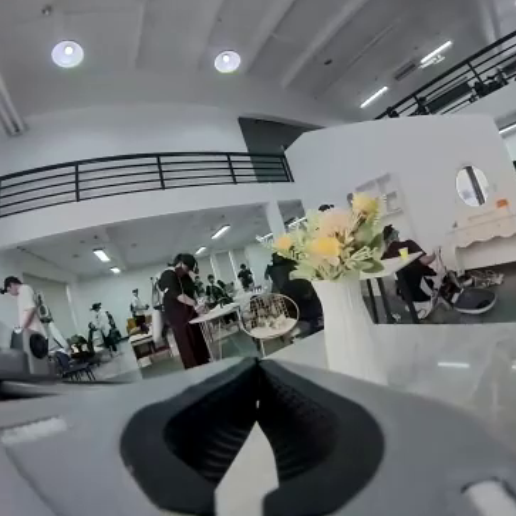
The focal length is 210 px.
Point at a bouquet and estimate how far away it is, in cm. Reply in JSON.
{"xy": [337, 243], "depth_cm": 28.6}
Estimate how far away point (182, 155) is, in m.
3.93
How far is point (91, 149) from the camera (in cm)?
321.0
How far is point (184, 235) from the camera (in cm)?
540.6
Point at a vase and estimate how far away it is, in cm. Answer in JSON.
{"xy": [353, 351], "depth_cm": 29.4}
